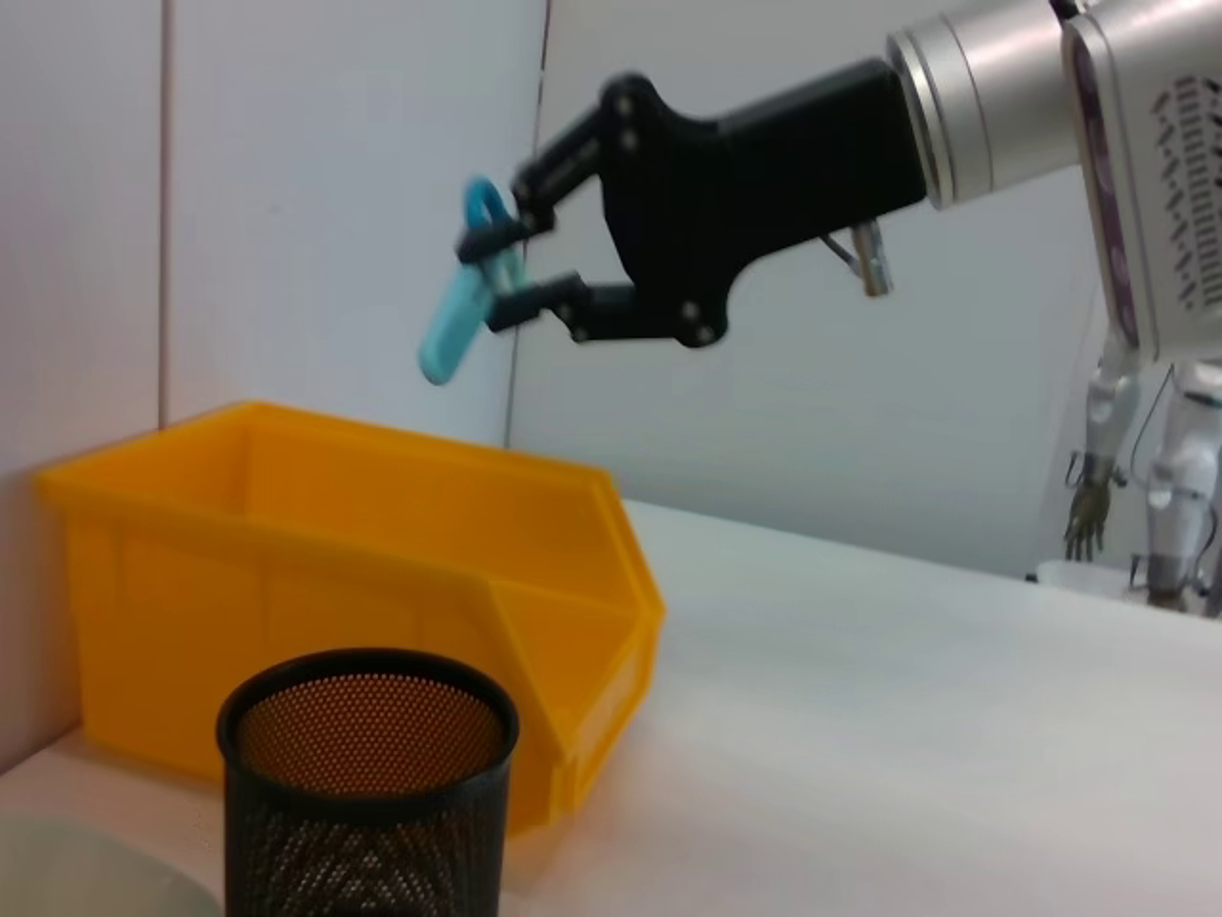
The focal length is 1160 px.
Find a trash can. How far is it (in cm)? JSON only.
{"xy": [289, 572], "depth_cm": 41.6}
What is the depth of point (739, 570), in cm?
74.9
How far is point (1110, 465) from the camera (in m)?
2.283
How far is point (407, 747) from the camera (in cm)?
36.9
